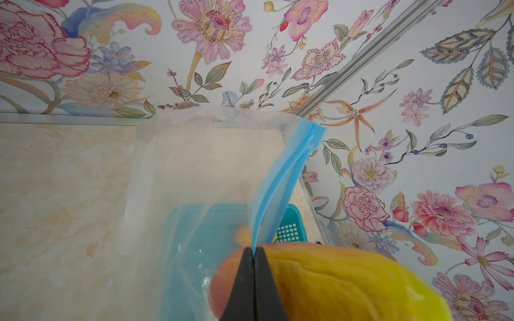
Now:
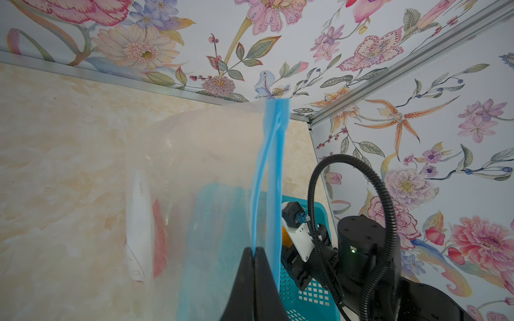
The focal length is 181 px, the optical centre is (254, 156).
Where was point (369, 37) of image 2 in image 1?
[311, 50]
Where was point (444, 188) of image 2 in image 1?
[400, 170]
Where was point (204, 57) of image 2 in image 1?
[167, 88]
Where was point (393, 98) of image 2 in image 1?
[347, 97]
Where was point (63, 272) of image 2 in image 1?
[49, 302]
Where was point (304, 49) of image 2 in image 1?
[256, 69]
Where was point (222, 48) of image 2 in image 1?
[181, 78]
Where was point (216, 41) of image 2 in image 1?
[174, 74]
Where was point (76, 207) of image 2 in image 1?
[58, 241]
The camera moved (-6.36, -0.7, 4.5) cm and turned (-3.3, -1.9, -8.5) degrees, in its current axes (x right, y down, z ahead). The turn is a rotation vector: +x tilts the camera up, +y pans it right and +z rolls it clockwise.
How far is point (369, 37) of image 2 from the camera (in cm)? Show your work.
Same point in image 1: (311, 50)
Lens distortion: small, but non-square pixels can throw off triangulation
Depth ≈ 43.6 cm
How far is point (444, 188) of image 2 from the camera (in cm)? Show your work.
Same point in image 1: (400, 170)
Lens distortion: small
With the camera's turn undone = (400, 170) rotated by (3.3, 1.9, 8.5) degrees = (406, 182)
Shift in x = 406 − 444 = -38 px
Pixels from centre = 406 − 254 = 152 px
Depth = (focal length × move right − pixels from centre × move ahead) ÷ shift = (181 × (-6.36) − 152 × 4.5) ÷ (-38) = (-1151.16 − 684) ÷ (-38) = -1835.16 ÷ (-38) = 48.3 cm
